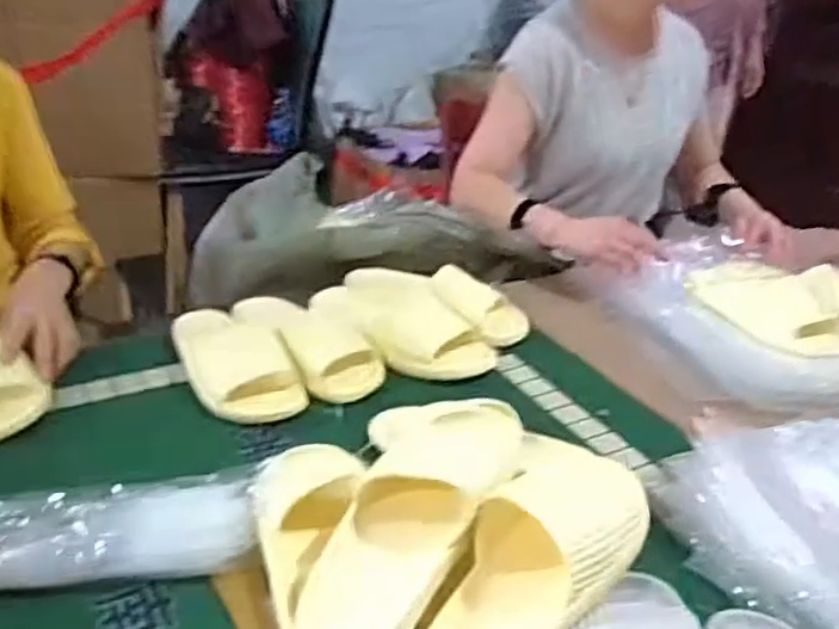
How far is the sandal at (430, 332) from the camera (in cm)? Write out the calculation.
Edge pixels: (361, 269), (465, 380)
True size ≈ 19.5 cm
Apparent size = √((465 − 361)² + (380 − 269)²) = 152 px
Focal length ≈ 800 px
Depth = focal length × true size / apparent size = 800 × 19.5 / 152 = 102.6 cm
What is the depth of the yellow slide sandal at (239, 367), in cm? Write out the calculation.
Edge pixels: (174, 320), (307, 406)
True size ≈ 18.5 cm
Apparent size = √((307 − 174)² + (406 − 320)²) = 158 px
Depth = focal length × true size / apparent size = 800 × 18.5 / 158 = 93.7 cm
